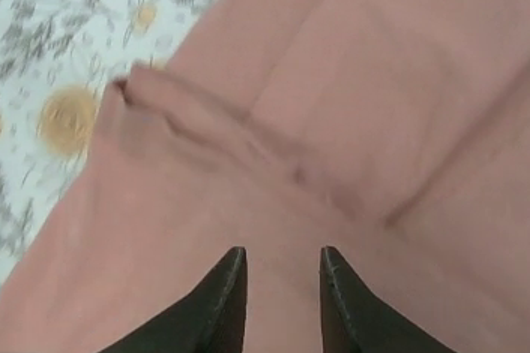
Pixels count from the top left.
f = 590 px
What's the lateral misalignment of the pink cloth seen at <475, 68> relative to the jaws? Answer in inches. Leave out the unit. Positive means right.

3.2

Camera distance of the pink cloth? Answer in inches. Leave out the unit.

10.0

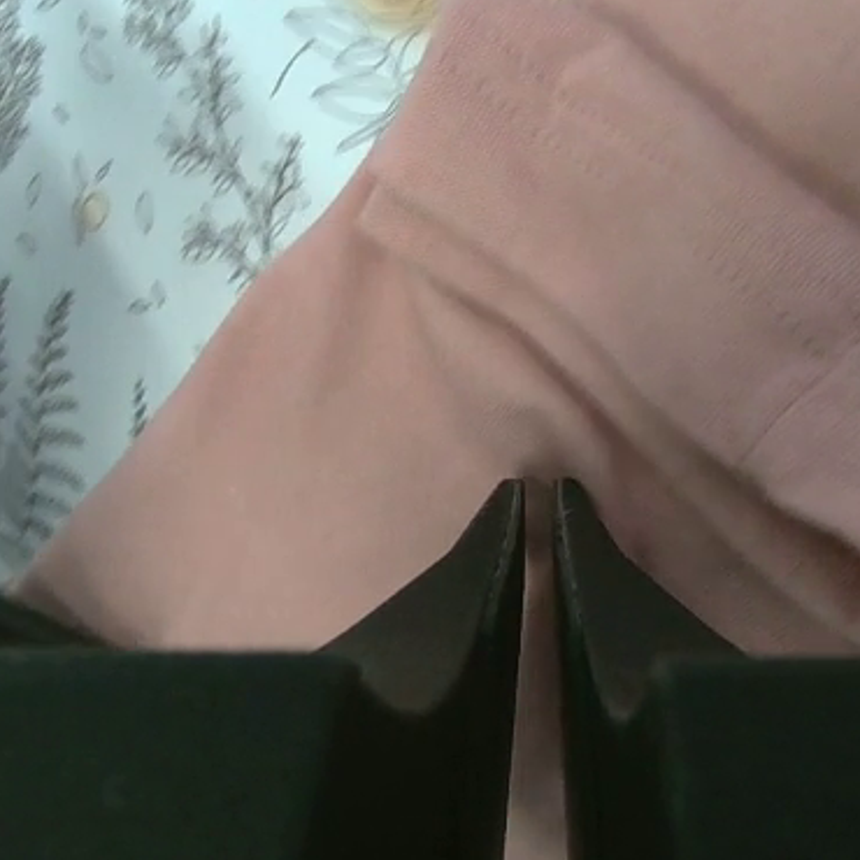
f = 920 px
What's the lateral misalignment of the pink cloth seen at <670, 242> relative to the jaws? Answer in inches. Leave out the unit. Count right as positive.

0.7

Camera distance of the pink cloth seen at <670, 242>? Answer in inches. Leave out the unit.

4.9

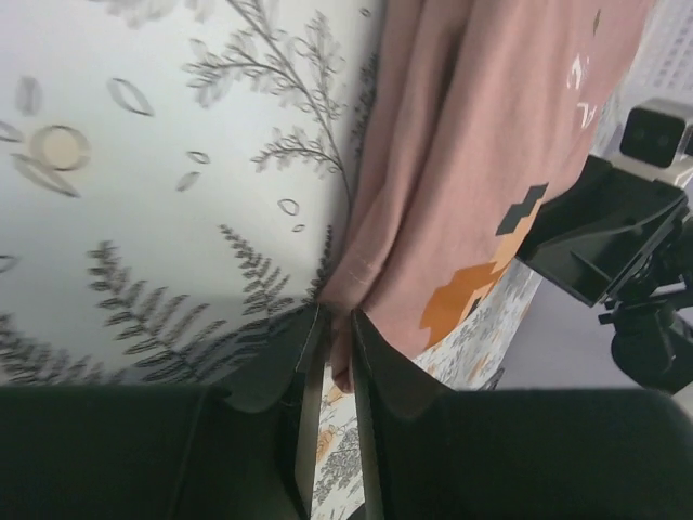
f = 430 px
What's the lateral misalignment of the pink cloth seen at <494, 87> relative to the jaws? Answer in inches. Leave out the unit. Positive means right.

1.7

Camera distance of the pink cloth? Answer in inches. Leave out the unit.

4.4

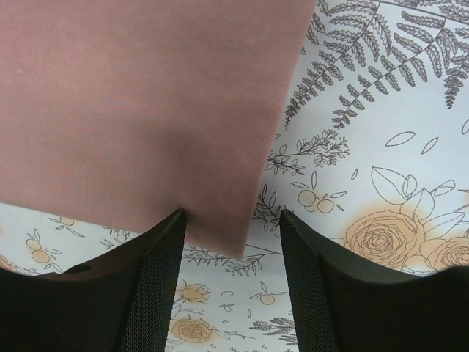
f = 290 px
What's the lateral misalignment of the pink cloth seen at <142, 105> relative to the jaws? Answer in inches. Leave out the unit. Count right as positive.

-1.6

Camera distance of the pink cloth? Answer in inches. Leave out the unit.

5.1

